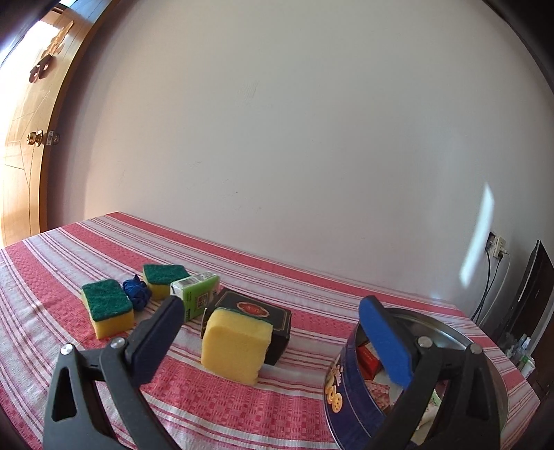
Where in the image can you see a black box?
(257,313)

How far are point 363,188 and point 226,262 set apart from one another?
368mm

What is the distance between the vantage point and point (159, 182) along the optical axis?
510mm

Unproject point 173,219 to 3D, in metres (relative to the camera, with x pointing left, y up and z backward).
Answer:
(0.262, 0.050, -0.536)

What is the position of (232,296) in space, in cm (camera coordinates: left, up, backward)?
(4.4, -6.9, -23.9)

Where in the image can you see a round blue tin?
[350, 398]

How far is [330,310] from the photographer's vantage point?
1.195ft

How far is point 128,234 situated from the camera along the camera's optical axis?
1.373ft

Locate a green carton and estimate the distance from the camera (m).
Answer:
(196, 298), 0.237 m

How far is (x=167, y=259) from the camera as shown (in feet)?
1.230

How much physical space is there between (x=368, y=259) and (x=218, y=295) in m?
0.438

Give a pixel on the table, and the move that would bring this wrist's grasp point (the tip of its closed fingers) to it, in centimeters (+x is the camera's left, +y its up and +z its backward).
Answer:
[215, 408], offset (4.8, -11.4, -0.5)

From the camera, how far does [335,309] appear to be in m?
0.372

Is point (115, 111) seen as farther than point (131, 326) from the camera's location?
Yes

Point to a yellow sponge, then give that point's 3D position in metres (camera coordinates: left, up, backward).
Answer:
[235, 346], at (0.029, -0.091, -0.160)

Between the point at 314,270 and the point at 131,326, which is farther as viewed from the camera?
the point at 314,270

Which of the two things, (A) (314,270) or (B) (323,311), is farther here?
(A) (314,270)

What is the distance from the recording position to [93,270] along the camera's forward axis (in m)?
0.248

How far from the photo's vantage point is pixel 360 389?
124 millimetres

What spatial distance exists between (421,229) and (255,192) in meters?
0.473

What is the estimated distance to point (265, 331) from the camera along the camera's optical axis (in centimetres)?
16.8

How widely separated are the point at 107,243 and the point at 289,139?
46.5cm
